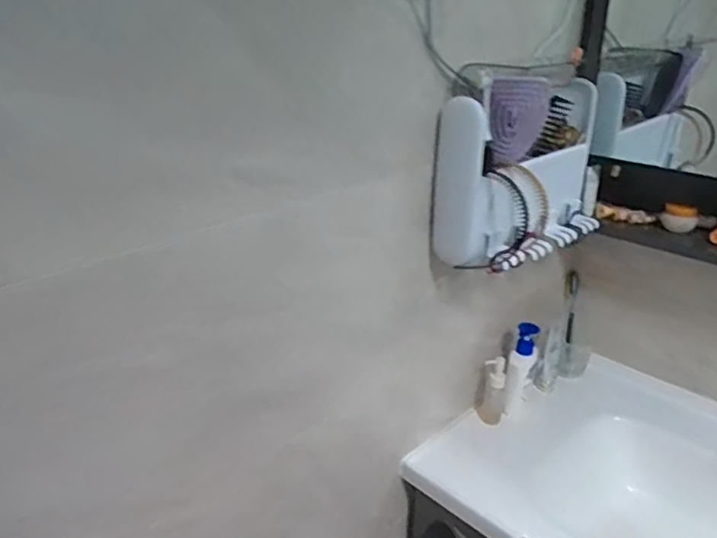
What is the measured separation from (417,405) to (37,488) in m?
0.548

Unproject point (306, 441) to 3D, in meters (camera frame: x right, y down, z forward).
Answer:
(-0.065, 0.216, 0.745)

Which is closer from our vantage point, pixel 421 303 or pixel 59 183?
pixel 59 183

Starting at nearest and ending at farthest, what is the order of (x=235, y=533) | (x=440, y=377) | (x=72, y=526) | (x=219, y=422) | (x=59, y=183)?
(x=59, y=183) → (x=72, y=526) → (x=219, y=422) → (x=235, y=533) → (x=440, y=377)

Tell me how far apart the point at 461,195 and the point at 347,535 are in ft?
1.694

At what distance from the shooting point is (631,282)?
45.39 inches

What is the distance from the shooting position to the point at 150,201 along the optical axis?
18.38 inches

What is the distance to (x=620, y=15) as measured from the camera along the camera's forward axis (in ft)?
3.268

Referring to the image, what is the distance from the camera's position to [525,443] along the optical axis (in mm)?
1042

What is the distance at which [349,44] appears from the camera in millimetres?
591

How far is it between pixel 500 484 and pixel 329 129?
0.695 meters

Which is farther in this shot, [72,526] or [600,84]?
[600,84]

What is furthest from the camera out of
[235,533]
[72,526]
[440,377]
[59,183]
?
[440,377]

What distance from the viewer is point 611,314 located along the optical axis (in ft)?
3.850

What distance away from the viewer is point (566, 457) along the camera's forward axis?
1.034m

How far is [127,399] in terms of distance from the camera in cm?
55.5

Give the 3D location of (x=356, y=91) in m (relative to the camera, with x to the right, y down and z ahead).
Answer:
(-0.002, -0.189, 0.635)

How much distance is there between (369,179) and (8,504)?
1.578 ft

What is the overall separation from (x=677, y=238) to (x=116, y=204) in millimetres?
869

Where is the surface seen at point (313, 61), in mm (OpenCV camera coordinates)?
(-43, -198, 566)

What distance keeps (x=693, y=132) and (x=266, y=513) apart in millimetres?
1047

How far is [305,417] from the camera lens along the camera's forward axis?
0.731 metres

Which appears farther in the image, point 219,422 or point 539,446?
point 539,446
